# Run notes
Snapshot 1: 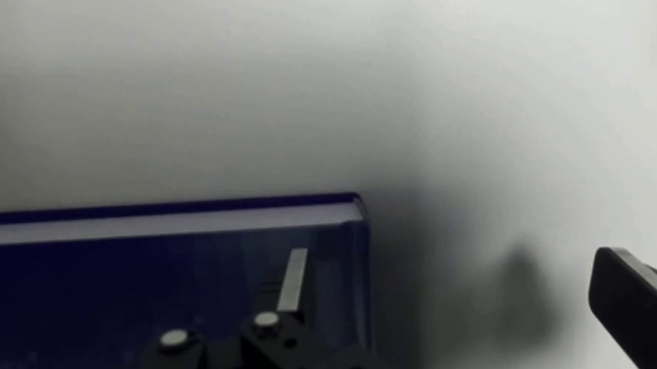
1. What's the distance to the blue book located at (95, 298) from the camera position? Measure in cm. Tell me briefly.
Depth: 17.0 centimeters.
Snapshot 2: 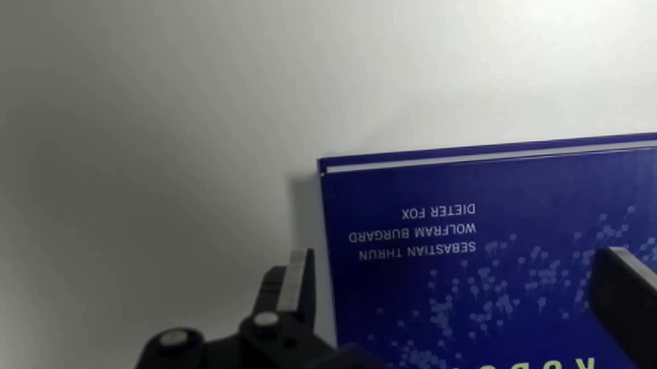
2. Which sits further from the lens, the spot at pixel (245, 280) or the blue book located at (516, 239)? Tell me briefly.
Farther: the spot at pixel (245, 280)
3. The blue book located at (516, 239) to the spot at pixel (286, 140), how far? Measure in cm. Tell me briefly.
approx 12.9 centimeters
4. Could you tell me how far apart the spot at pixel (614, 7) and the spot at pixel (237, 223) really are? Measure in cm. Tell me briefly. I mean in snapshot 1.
Roughly 15.1 centimeters in a straight line.
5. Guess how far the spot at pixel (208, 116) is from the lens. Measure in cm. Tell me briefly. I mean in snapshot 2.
27.2 centimeters or so.
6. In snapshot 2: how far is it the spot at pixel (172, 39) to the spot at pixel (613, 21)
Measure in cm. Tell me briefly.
Just about 22.4 centimeters.
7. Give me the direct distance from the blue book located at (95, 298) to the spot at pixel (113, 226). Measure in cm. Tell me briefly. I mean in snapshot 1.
2.5 centimeters or so.
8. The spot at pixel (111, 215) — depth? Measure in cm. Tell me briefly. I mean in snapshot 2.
28.5 centimeters.
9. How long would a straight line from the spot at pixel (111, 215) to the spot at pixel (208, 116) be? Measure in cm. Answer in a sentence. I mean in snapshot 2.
It's about 7.8 centimeters.
